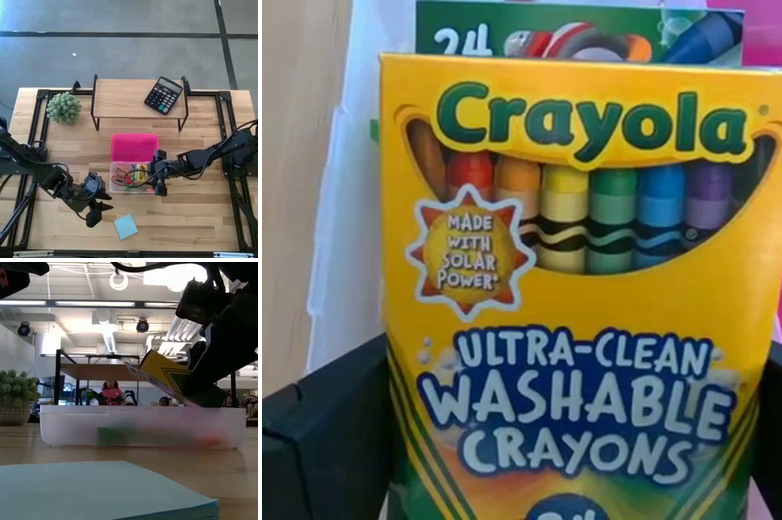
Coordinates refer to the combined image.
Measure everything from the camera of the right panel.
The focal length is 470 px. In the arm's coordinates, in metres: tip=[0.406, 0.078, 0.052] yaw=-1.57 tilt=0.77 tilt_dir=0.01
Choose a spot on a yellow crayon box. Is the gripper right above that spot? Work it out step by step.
Yellow crayon box: at (587, 275)
Going straight down, the gripper lands at: (566, 342)
Gap right in the image ≈ 0.000 m
Gap up in the image ≈ 0.001 m
Image right, in the arm's axes = (cos(yaw), sin(yaw)) = (cos(-1.57), sin(-1.57)) = (0.001, -1.000)
Image up, in the arm's axes = (-sin(yaw), cos(yaw)) = (1.000, 0.001)
Move = gap right × image right + gap up × image up = 0.000 × (0.001, -1.000) + 0.001 × (1.000, 0.001) = (0.001, 0.000) m
New position = tip + move = (0.406, 0.078) + (0.001, 0.000) = (0.407, 0.078) m
Distance to move = √(0.001² + 0.000²) = 0.001 m
Lined up (within 0.02 m)? 0.001 < 0.02, so yes
